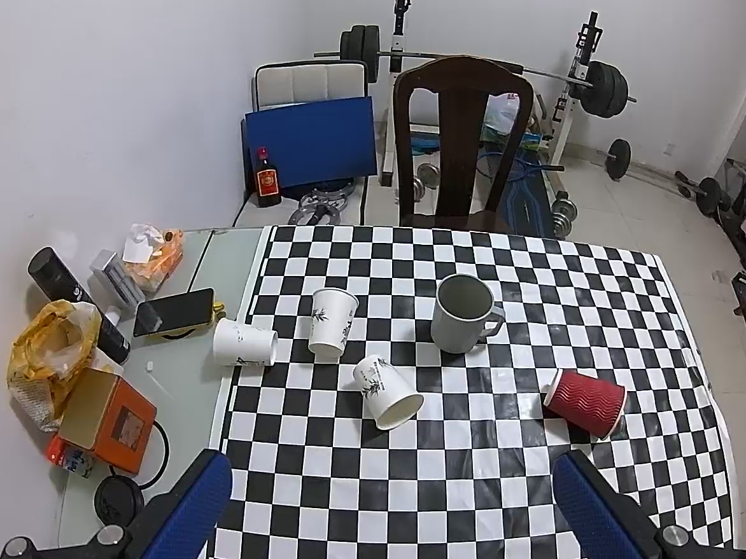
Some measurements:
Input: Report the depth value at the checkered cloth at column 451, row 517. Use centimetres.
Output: about 48.7 cm
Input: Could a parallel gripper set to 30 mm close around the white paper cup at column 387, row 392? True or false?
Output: false
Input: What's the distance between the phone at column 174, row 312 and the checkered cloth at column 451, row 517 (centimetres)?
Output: about 57.3 cm
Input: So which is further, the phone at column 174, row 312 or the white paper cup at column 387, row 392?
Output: the phone
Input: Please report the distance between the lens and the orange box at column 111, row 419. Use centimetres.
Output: about 43.2 cm
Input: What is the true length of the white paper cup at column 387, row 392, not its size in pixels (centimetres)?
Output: about 11.2 cm
